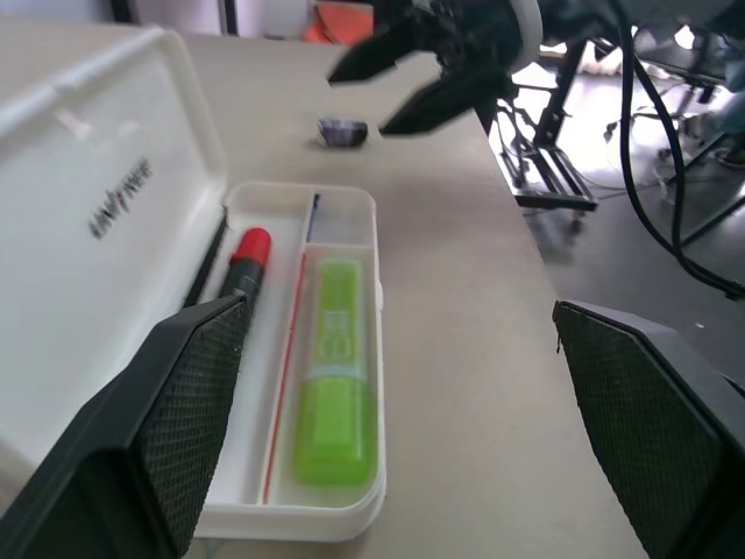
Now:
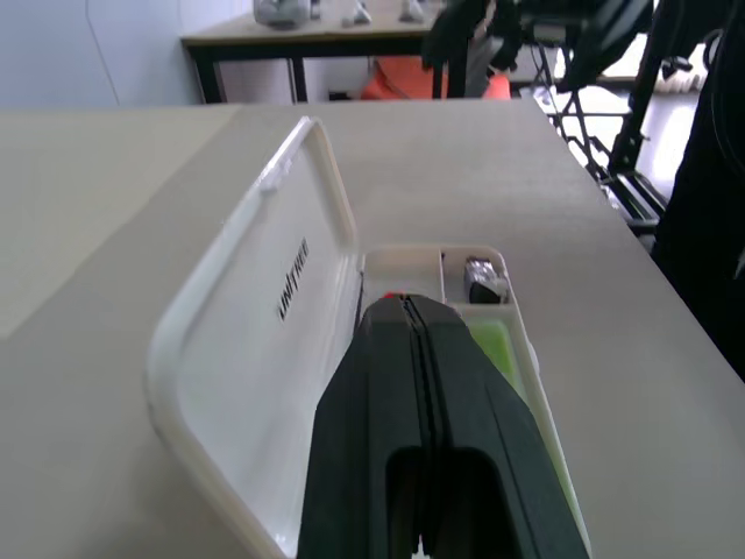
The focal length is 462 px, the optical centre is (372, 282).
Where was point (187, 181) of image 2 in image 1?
hidden
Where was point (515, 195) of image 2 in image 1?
[410, 146]
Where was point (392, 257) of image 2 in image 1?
[266, 195]
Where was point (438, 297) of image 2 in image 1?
[305, 237]
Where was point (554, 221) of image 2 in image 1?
[442, 175]
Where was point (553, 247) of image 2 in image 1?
[434, 198]
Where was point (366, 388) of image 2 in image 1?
on the gripper
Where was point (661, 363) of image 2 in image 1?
[507, 312]
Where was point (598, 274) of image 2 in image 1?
[471, 227]
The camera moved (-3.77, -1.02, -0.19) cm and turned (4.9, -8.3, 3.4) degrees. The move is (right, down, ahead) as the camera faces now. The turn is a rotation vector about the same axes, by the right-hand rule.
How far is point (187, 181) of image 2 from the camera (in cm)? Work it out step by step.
In image 1: hidden, so can't triangulate
Depth ≈ 43.4 cm
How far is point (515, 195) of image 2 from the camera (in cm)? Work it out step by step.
In image 1: (410, 146)
Lens distortion: small
With the camera's turn undone = (410, 146) rotated by (-4.9, 8.3, -3.4) degrees = (470, 182)
Shift in x = 470 - 515 = -45 px
Pixels from centre = 470 - 372 = 98 px
Depth = (focal length · move right - pixels from centre · move ahead) / shift = (462 · (-3.77) - 98 · (-0.19)) / (-45) = (-1741.74 - (-18.62)) / (-45) = -1723.12 / (-45) = 38.3 cm
